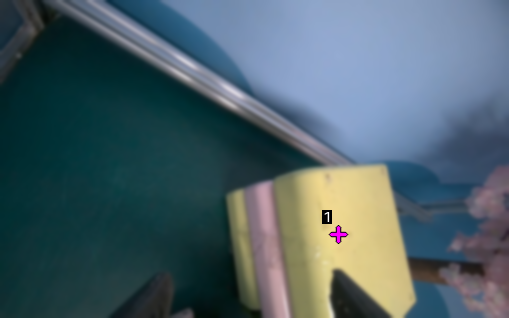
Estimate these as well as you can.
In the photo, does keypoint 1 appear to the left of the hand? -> no
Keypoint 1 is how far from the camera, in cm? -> 19.4
